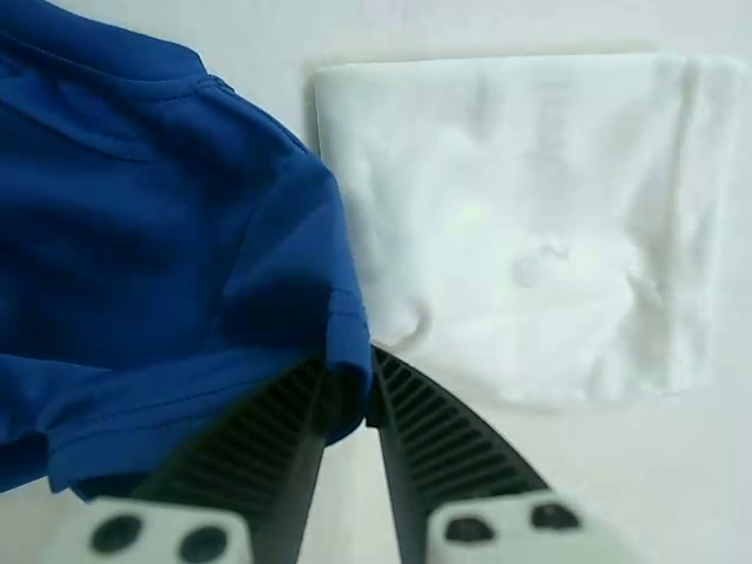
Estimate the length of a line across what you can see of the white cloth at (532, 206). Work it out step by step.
Actual size ≈ 13.8 cm
Edges: (529, 56), (537, 403)
Apparent size = √((537 − 529)² + (403 − 56)²) = 347 px
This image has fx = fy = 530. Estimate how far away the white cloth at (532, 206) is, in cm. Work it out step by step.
Distance = focal length × actual size / apparent size = 530 × 13.8 / 347 = 21.1 cm
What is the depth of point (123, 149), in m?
0.19
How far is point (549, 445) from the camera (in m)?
0.24
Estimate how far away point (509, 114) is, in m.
0.21
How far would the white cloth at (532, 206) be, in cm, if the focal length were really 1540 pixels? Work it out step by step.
Distance = focal length × actual size / apparent size = 1540 × 13.8 / 347 = 61.2 cm
